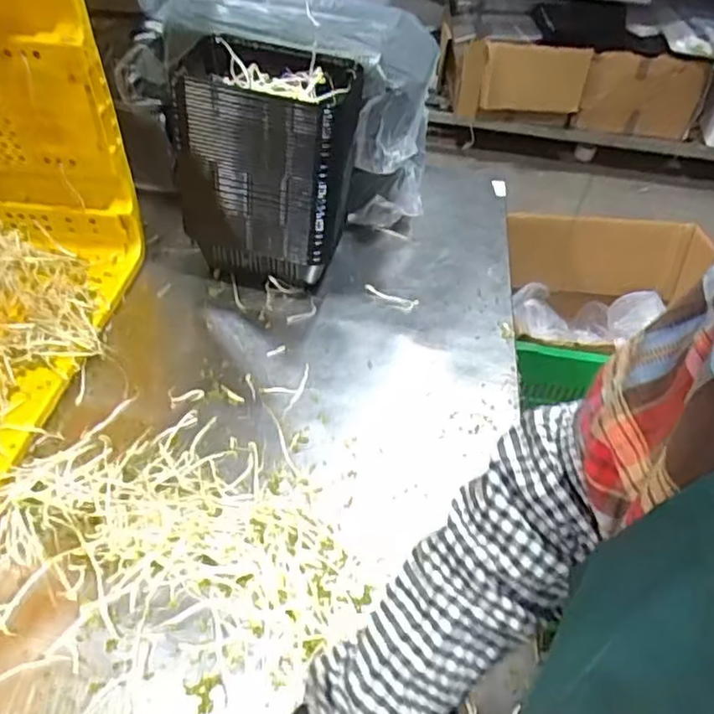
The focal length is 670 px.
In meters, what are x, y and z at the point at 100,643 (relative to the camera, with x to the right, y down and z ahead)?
(-0.207, 0.231, 0.543)

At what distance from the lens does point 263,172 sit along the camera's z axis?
0.73 metres

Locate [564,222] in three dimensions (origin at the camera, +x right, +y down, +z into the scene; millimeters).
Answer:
(512, -332, 1657)

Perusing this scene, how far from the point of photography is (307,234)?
2.570 ft

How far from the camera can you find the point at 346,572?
1.979ft

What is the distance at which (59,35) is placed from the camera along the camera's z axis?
682 millimetres

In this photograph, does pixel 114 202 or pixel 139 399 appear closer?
pixel 139 399

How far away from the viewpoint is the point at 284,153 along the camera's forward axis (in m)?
0.71

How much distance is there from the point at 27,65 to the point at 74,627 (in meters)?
0.56

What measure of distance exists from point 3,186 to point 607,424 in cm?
78.1

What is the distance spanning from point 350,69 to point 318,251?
0.21 metres

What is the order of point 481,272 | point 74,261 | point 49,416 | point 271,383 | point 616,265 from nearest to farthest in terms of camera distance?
point 49,416, point 271,383, point 74,261, point 481,272, point 616,265

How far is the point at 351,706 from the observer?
0.37 m

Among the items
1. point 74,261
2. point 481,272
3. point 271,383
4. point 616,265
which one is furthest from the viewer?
point 616,265

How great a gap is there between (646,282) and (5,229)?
1523mm

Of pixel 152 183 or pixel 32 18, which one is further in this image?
pixel 152 183

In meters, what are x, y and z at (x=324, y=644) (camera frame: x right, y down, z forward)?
(-0.026, 0.233, 0.543)

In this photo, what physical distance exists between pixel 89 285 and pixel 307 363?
0.931 ft

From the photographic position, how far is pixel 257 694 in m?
0.52

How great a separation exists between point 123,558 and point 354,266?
0.51 meters

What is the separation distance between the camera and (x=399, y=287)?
2.940ft

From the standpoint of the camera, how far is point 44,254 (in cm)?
83.5
